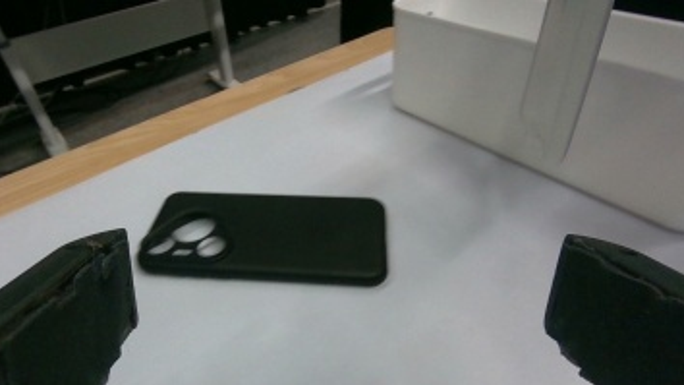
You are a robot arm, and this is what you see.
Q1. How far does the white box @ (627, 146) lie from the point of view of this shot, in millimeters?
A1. 267 mm.

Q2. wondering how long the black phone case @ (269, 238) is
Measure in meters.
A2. 0.160 m.

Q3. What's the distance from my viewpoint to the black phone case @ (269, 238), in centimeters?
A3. 28.0 cm.

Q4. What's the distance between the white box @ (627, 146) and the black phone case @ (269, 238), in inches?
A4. 9.4 in.

